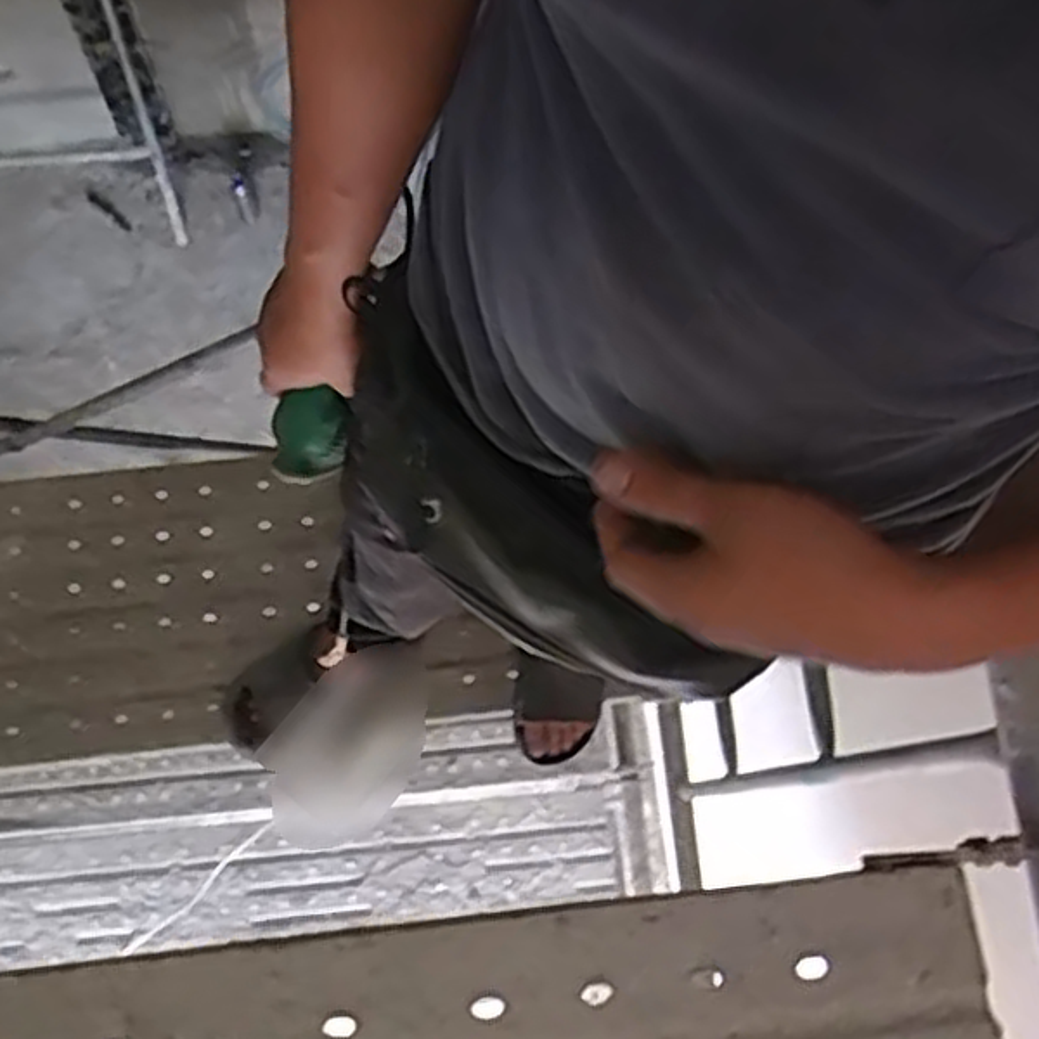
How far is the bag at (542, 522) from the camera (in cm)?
59.1
